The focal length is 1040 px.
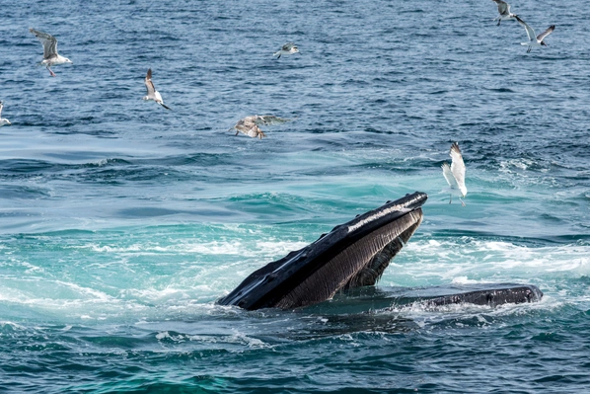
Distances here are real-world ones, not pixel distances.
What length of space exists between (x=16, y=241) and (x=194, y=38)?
53.4m

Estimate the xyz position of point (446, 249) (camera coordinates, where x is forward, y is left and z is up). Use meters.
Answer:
(21.57, -3.14, -1.08)

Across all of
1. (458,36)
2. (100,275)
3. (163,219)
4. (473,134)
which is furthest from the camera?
(458,36)

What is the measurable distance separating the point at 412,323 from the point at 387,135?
23829 mm

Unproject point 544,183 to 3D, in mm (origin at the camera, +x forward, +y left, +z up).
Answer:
(29544, -7074, 392)

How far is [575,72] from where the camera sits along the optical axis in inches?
2218

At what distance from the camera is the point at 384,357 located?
46.0ft

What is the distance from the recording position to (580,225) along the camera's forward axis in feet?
79.4

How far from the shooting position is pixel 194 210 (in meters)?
25.8

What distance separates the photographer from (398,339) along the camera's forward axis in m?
14.5

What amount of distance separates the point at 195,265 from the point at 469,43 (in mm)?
52641

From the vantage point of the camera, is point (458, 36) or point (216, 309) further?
point (458, 36)

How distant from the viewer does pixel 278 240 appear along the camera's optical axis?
73.4 feet

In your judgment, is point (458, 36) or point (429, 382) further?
point (458, 36)

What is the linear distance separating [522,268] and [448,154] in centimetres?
1477

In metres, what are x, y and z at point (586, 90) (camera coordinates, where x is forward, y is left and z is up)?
(50.42, -14.13, 5.17)

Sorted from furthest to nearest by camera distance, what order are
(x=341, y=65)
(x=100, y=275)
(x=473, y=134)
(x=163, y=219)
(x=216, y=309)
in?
(x=341, y=65) → (x=473, y=134) → (x=163, y=219) → (x=100, y=275) → (x=216, y=309)

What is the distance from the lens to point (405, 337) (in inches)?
574

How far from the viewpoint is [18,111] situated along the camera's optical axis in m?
45.8

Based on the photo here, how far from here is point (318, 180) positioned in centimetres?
2962

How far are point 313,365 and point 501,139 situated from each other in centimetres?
2528

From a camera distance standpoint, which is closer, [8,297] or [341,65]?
[8,297]

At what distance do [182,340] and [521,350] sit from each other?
15.6 feet
